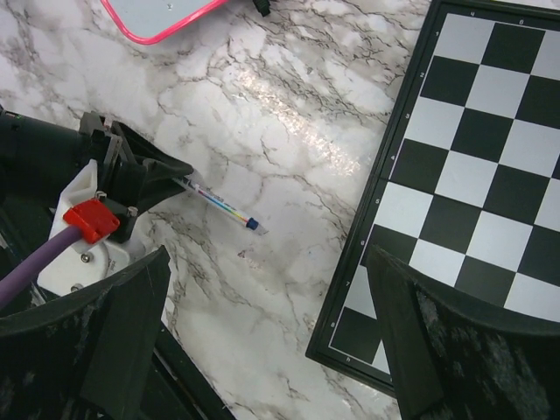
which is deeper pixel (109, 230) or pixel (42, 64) pixel (42, 64)
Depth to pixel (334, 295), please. 28.0 cm
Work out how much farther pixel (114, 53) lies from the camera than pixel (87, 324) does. 29.2 cm
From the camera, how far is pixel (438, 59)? 27.2 cm
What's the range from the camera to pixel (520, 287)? 24.5 cm
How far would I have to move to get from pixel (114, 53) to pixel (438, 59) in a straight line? 33.6 cm
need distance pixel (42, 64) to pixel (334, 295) 43.0 cm
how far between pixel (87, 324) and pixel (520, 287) 27.4 cm
